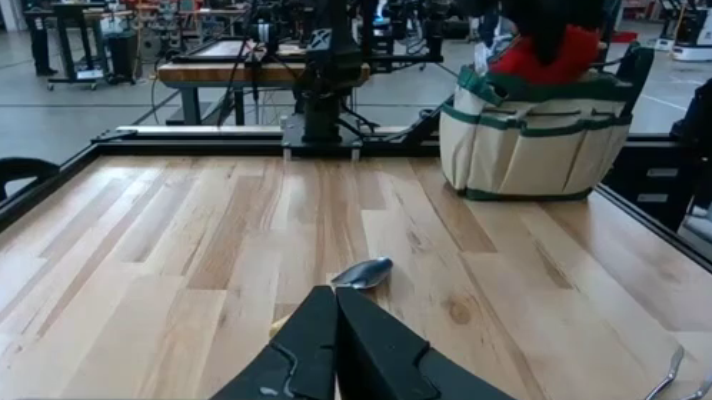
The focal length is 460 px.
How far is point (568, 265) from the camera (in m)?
0.45
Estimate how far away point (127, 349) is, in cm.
34.9
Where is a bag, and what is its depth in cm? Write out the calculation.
Location: (531, 135)
Endpoints: (534, 199), (539, 87)
Apparent size = √((539 − 534)² + (199 − 87)²) = 112 px
True size ≈ 13.7 cm
Distance = focal length × true size ÷ apparent size = 460 × 13.7 ÷ 112 = 56.3 cm
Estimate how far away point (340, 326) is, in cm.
8.6
